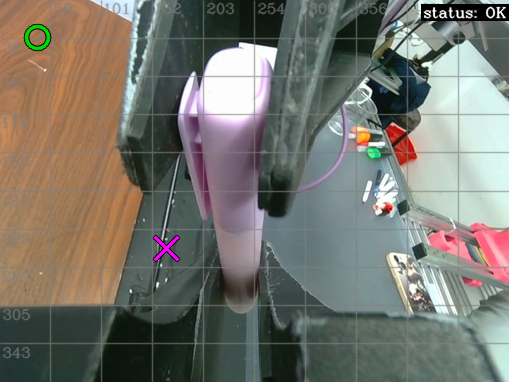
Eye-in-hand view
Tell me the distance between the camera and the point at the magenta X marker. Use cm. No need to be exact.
around 37 centimeters
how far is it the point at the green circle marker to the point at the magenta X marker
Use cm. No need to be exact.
around 36 centimeters
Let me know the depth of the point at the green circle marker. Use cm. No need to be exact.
around 45 centimeters
